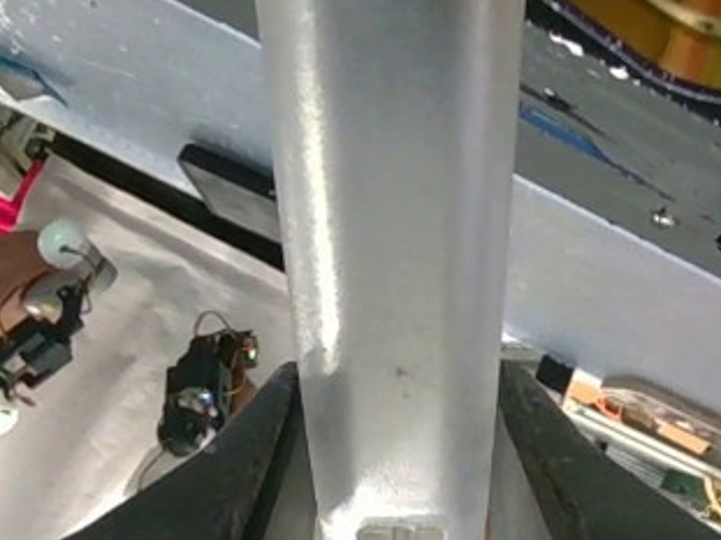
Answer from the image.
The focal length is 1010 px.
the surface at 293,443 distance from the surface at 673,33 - 10 centimeters
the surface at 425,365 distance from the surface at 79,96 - 57 centimeters
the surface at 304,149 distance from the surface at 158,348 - 101 centimeters
